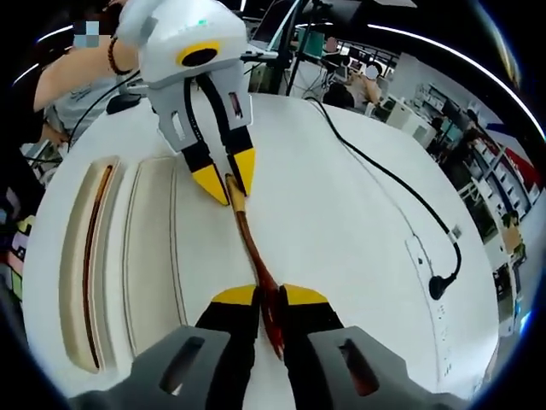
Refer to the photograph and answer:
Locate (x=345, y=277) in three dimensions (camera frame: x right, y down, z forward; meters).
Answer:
(0.073, 0.070, 0.153)

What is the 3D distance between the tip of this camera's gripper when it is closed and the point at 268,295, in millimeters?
19

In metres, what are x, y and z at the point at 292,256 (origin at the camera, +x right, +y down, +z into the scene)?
(0.020, 0.047, 0.157)

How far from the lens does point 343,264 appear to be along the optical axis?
0.530ft

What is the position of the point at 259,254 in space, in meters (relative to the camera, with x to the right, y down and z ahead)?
(-0.009, 0.043, 0.153)

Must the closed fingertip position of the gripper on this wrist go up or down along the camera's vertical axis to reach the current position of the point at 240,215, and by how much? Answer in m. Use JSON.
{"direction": "up", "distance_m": 0.045}

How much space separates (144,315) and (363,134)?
1.674ft

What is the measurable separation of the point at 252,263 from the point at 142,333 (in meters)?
0.12

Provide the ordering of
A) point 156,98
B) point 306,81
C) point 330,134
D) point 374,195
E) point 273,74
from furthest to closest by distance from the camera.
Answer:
point 306,81 → point 273,74 → point 330,134 → point 374,195 → point 156,98

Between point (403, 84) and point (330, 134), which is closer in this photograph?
point (330, 134)

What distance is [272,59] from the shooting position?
1.048ft

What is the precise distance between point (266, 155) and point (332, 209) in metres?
0.11

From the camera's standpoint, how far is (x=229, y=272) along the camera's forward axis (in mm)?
137

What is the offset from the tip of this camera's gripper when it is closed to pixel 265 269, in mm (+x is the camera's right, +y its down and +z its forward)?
(-15, -3, 12)

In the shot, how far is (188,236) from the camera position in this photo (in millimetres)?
148

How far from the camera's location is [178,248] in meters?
0.14

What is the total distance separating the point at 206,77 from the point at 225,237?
5.56 inches

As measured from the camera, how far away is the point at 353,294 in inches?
5.63

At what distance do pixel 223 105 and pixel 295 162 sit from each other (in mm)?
135

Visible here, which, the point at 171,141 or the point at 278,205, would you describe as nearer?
the point at 171,141

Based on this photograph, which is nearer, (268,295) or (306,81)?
(268,295)

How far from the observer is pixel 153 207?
0.509 feet

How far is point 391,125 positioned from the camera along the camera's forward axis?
223.0cm

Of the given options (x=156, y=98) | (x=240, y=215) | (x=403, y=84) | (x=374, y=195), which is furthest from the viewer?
(x=403, y=84)

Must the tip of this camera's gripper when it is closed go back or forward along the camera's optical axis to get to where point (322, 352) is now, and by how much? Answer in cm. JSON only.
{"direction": "back", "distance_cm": 8.4}

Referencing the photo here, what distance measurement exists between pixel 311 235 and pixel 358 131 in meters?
0.36

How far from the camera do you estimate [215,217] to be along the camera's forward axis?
16.6 cm
